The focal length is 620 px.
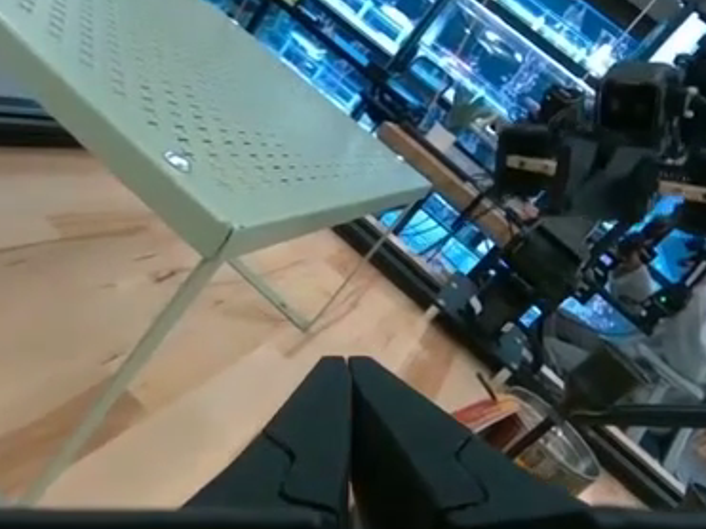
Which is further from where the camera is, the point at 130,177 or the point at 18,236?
the point at 18,236

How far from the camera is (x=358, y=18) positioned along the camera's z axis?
11.574 feet

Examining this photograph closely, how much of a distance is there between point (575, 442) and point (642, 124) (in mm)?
262

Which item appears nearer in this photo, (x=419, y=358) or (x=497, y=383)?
(x=419, y=358)

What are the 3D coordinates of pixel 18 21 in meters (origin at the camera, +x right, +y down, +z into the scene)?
(-0.106, -0.077, 0.186)

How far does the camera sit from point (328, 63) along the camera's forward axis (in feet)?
11.60

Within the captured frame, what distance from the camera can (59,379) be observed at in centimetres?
29.9

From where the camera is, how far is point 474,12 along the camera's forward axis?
11.447ft

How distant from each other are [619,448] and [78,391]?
63.6 cm

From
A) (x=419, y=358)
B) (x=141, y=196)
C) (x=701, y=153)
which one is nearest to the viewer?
(x=141, y=196)

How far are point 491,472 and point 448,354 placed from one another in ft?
2.02

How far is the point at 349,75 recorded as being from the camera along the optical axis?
3.54 metres

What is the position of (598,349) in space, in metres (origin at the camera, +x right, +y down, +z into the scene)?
(0.113, 0.040, 0.298)

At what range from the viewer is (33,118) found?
45.3 cm

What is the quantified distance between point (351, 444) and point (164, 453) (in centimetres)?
25.7

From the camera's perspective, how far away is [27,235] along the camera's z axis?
0.37 metres

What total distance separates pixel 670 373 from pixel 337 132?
179.4 centimetres

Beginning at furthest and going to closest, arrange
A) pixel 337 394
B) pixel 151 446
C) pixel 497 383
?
pixel 497 383
pixel 151 446
pixel 337 394

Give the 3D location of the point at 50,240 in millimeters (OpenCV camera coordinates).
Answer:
(-195, -15, 379)

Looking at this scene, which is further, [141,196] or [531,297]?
[531,297]

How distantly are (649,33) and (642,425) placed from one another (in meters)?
3.44

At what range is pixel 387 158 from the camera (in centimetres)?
42.4

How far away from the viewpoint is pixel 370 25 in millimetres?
3527
